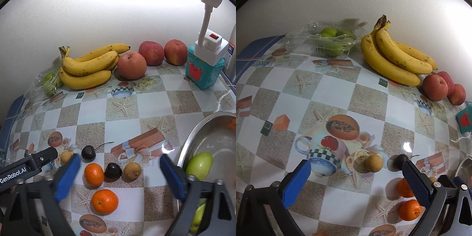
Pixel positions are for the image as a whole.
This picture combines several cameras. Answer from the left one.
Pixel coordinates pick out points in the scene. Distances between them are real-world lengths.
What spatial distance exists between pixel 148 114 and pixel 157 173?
10.9 cm

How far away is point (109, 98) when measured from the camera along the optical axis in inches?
9.90

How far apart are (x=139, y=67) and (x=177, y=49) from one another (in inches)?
5.29

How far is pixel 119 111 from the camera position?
0.226 meters

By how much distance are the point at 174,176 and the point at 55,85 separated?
381 millimetres

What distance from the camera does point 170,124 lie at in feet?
0.613

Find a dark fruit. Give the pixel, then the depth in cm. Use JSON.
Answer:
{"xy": [113, 170], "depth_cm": 15.2}

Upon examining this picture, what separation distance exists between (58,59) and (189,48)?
436 millimetres

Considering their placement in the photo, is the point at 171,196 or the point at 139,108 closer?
the point at 171,196

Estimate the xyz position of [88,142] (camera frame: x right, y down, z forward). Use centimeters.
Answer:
(-5.9, 4.8, 21.0)

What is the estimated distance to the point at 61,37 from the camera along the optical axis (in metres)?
0.279

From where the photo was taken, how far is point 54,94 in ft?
1.100

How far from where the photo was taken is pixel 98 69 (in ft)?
0.860

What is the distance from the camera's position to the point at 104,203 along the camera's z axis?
4.64 inches

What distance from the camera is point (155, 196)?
0.436ft

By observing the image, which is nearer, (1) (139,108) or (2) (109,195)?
(2) (109,195)

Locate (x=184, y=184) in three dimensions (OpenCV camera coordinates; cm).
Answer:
(4.8, 4.7, 6.0)

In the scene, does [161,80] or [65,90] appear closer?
[161,80]
